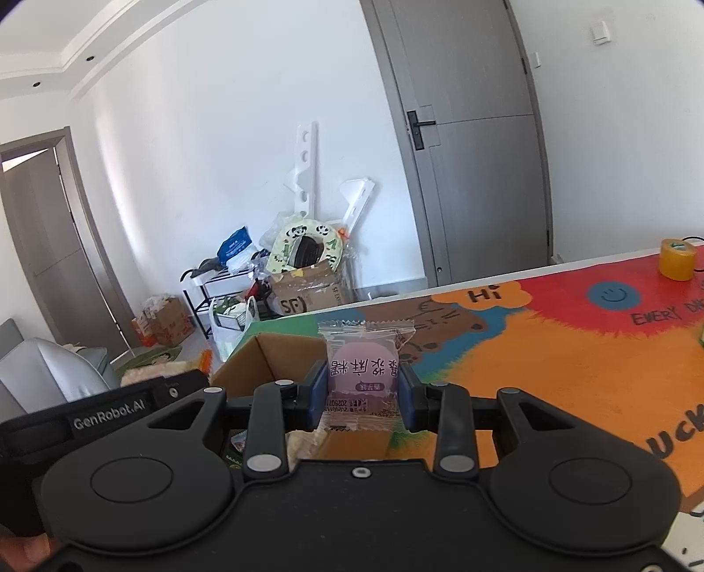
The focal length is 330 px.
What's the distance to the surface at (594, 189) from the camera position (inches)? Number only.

46.4

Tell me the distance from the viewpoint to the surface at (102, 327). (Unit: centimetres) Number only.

214.1

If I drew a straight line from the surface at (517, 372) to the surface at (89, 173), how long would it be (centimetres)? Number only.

295.5

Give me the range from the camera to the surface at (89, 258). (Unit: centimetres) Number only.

199.0

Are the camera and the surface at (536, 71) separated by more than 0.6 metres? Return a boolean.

True

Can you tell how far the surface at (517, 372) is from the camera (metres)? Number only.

0.339

